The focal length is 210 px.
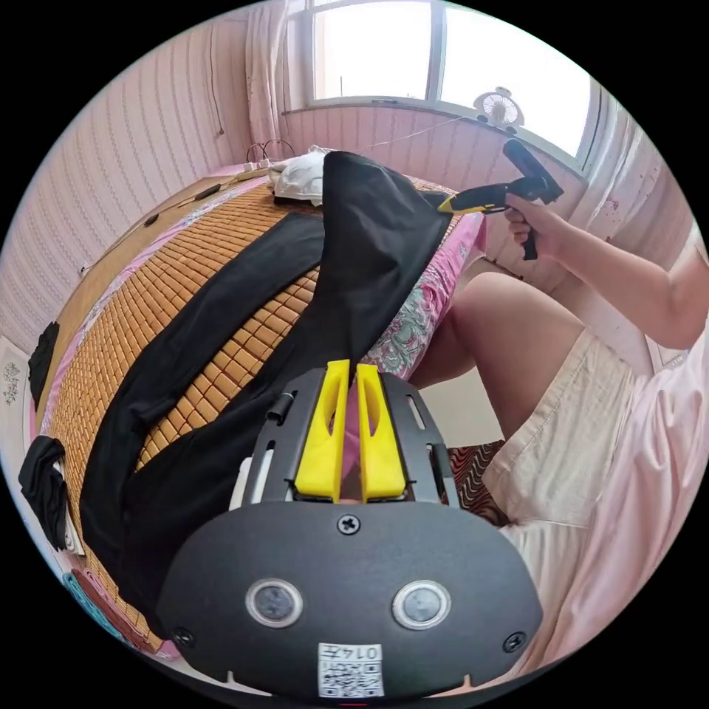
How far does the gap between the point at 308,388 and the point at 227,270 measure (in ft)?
1.449

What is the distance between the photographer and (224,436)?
0.762ft

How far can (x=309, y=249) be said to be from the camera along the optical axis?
1.316ft

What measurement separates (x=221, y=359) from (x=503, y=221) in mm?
1663

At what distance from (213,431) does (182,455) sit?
0.072 meters

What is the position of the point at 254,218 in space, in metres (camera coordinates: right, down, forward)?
(-0.318, -0.434, 0.499)

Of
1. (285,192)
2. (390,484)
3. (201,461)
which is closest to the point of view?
(390,484)

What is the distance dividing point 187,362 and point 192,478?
190 mm

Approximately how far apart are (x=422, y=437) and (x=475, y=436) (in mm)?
965

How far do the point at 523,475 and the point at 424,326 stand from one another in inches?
10.74

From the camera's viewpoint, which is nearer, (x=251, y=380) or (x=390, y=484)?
(x=390, y=484)

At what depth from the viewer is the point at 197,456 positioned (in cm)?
21.9

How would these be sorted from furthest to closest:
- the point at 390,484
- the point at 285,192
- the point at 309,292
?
the point at 285,192
the point at 309,292
the point at 390,484

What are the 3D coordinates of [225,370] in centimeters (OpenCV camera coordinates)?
(-20.5, 1.4, 28.3)

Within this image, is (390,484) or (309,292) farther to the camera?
(309,292)

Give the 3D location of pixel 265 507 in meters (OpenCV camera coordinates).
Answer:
(-0.026, 0.041, 0.047)

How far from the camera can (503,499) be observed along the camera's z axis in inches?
7.79

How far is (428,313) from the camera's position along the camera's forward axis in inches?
14.02

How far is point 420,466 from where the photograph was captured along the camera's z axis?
66 millimetres

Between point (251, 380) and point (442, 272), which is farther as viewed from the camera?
point (442, 272)

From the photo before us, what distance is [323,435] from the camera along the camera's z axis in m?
0.077

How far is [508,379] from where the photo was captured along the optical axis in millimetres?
270

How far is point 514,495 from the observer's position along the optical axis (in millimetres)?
179
